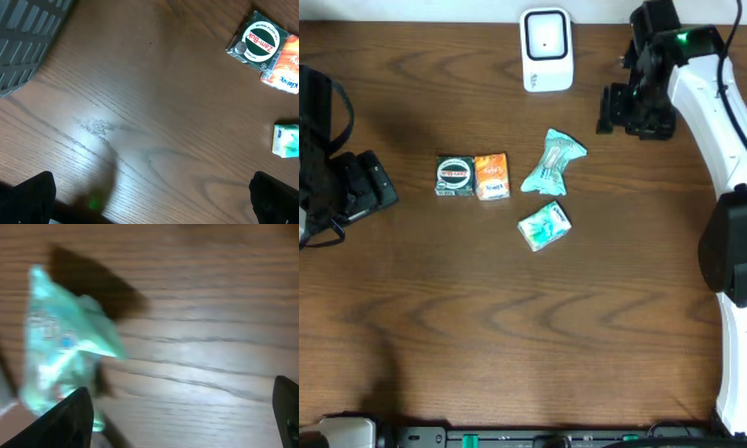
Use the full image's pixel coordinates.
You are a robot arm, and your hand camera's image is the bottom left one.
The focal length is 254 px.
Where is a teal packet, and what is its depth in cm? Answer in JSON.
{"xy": [62, 347], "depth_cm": 15.0}
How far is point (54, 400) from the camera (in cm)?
17.7
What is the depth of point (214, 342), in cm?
17.6
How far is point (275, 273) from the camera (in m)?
0.153
